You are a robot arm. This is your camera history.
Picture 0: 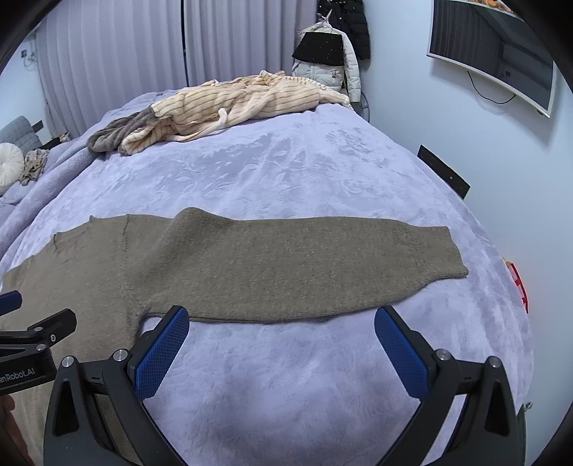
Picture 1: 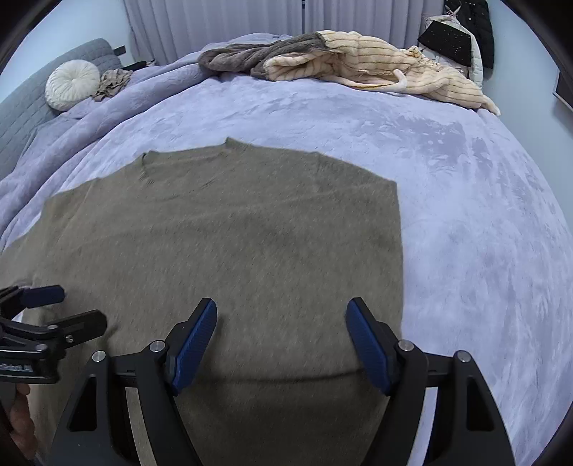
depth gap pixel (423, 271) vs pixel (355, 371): 38 mm
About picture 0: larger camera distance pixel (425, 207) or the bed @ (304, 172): The bed @ (304, 172)
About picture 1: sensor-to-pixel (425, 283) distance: 138 mm
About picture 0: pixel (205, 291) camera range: 212 mm
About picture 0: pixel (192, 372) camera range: 159 mm
